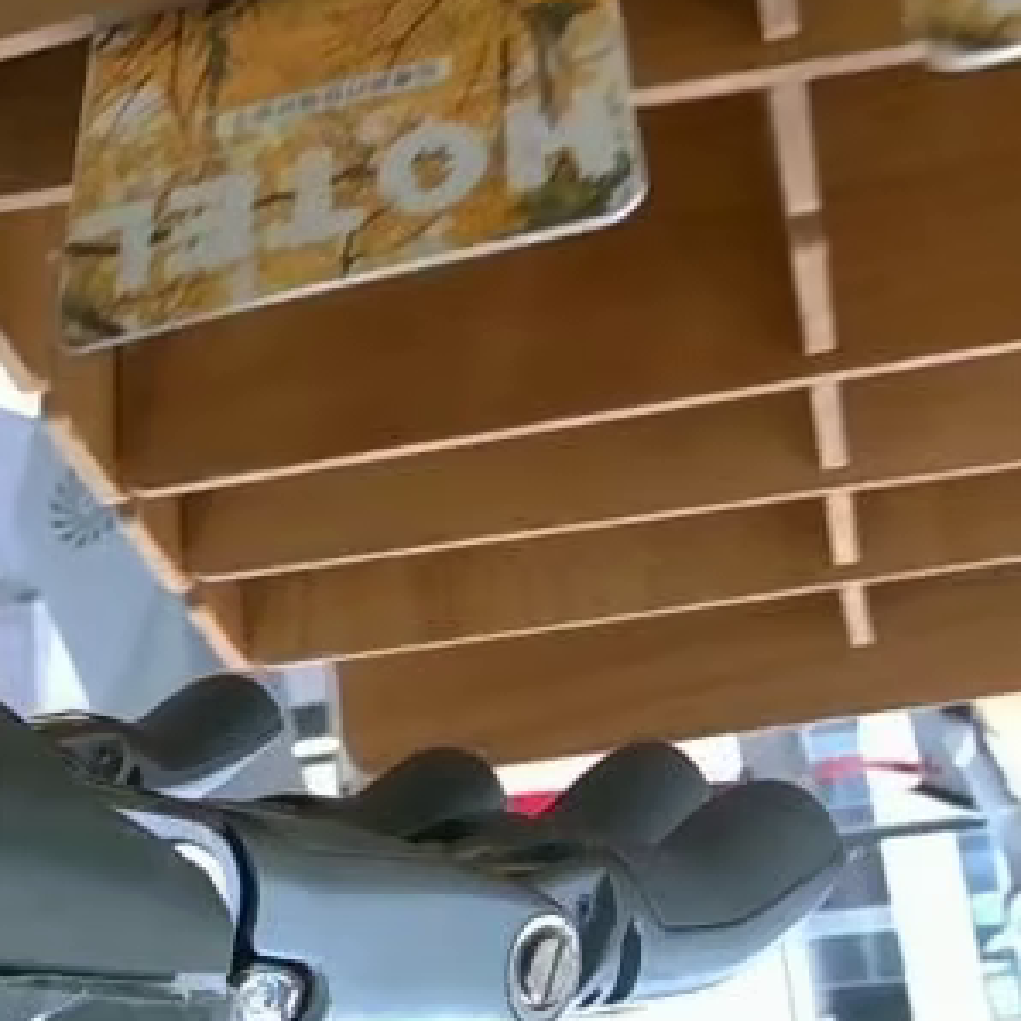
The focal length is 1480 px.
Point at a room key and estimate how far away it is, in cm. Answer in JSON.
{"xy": [347, 131], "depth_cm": 13.8}
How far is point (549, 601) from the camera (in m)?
0.254
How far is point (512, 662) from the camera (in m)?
0.276
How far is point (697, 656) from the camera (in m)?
0.266
